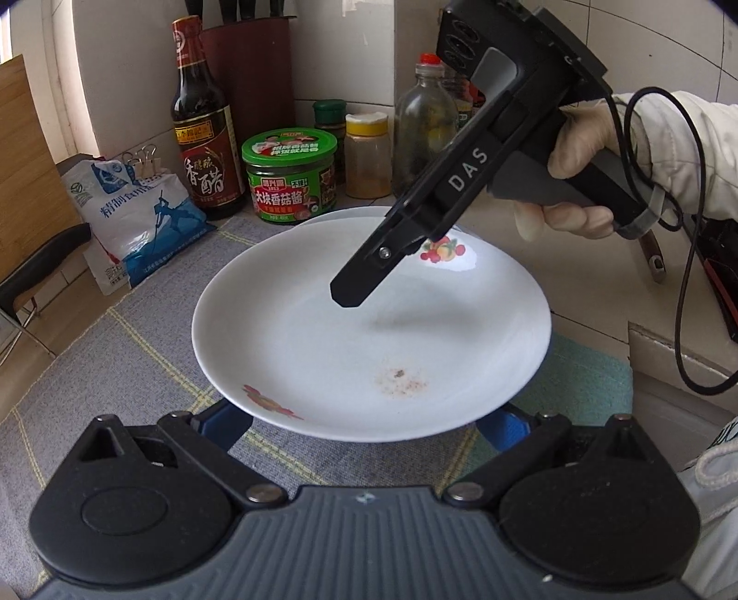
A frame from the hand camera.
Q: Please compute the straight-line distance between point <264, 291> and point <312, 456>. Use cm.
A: 9.6
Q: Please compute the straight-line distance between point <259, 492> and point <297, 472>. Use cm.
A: 12.8
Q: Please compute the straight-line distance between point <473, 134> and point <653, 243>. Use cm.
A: 37.2
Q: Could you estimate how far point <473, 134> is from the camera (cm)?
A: 11.6
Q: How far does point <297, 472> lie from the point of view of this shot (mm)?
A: 175
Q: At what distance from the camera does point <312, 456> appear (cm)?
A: 18.1
